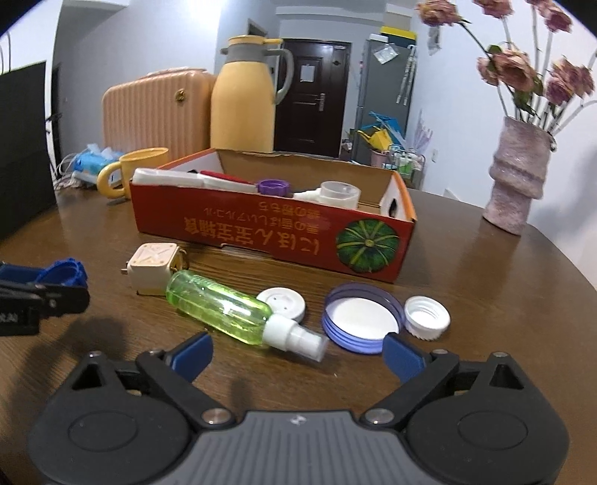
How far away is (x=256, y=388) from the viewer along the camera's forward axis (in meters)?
0.16

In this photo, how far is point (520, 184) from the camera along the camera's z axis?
397 mm

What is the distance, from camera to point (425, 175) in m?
1.76

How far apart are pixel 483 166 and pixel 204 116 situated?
110.2 centimetres

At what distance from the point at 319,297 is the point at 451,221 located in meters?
0.35

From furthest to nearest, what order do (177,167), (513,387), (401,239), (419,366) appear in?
(177,167) → (401,239) → (419,366) → (513,387)

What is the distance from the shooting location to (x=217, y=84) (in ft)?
1.50

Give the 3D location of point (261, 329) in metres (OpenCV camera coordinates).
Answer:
(-0.025, 0.039, 0.178)

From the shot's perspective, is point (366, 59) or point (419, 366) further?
point (366, 59)

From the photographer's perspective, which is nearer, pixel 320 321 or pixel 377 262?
pixel 320 321

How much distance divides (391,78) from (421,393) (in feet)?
10.28

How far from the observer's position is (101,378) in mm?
64

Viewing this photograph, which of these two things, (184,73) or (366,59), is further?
(366,59)

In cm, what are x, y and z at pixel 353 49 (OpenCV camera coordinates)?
(85.3, -346.4, 330.4)

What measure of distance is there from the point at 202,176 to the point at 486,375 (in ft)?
1.12

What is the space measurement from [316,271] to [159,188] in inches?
7.67

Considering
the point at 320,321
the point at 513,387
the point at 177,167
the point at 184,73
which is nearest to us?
the point at 513,387

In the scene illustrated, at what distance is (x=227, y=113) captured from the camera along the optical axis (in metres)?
0.47

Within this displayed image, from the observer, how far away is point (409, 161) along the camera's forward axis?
173.0 centimetres

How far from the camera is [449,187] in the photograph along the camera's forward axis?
4.346ft

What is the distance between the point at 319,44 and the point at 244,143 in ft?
14.47

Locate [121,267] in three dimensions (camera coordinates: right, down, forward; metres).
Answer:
(-0.193, -0.002, 0.255)

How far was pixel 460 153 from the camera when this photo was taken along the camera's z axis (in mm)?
1180
